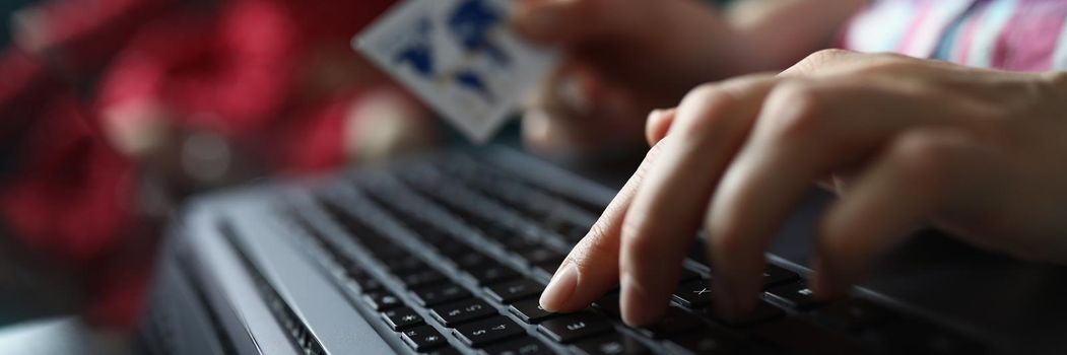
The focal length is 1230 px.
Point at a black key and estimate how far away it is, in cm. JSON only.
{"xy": [854, 314], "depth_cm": 25.1}
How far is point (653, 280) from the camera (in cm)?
24.2
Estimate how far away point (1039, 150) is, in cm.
23.7
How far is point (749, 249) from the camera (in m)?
0.219
